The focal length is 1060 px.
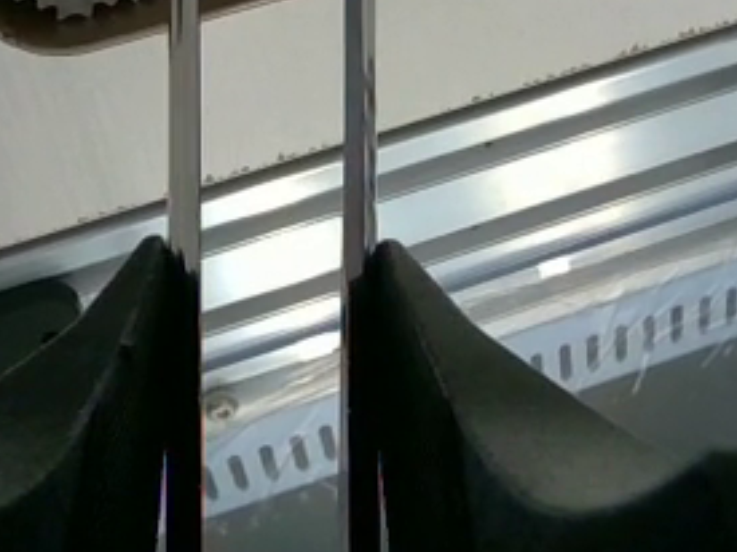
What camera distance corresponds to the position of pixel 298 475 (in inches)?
15.07

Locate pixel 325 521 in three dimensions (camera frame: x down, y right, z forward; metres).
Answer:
(0.089, -0.016, 0.401)

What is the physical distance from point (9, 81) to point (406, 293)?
7.18 inches

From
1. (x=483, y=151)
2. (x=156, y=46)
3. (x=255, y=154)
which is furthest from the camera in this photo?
(x=483, y=151)

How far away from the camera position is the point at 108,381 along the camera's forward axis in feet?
0.31

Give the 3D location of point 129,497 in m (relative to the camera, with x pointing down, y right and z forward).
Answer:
(0.018, -0.020, 0.089)

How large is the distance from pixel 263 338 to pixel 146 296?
225 mm

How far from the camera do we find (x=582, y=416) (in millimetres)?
90

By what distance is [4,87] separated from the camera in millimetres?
266

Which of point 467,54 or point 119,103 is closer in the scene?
point 119,103

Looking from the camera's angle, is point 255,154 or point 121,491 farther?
point 255,154

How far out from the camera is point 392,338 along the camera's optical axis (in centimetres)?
11.3

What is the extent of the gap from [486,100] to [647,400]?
6.22 inches

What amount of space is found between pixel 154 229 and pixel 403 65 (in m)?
0.09

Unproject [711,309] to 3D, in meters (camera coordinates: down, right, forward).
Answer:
(0.011, 0.124, 0.396)

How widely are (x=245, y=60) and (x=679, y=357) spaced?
0.21 meters

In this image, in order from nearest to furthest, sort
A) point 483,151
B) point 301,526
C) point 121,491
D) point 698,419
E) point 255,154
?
point 121,491 → point 255,154 → point 483,151 → point 301,526 → point 698,419

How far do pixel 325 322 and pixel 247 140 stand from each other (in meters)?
0.07

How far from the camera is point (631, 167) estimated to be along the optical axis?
0.35 metres

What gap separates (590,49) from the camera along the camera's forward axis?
31.4cm

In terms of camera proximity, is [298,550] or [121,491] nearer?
[121,491]

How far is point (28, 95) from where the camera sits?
269mm

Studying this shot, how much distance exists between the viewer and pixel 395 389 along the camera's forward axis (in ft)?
0.35
